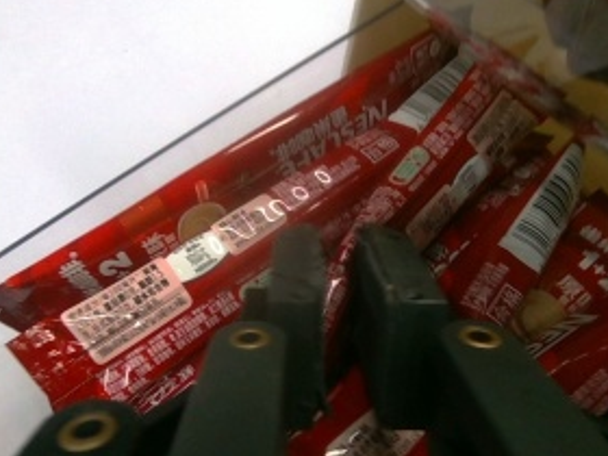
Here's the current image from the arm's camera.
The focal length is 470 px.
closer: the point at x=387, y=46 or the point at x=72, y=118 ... point at x=387, y=46
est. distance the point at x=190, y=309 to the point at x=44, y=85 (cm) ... 17.2
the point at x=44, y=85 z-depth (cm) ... 22.1
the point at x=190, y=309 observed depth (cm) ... 10.8
